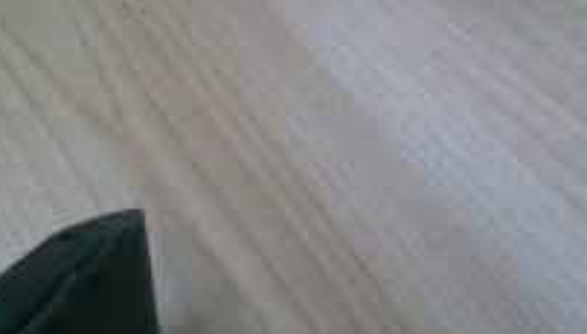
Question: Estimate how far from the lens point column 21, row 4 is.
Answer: 13.8 cm

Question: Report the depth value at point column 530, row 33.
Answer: 11.9 cm

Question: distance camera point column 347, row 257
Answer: 10.2 cm

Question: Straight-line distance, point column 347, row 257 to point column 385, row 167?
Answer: 1.8 cm

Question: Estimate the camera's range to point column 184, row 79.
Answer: 12.3 cm

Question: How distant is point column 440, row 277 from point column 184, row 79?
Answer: 6.1 cm

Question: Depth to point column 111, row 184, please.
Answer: 11.4 cm

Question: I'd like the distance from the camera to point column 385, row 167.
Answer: 10.9 cm

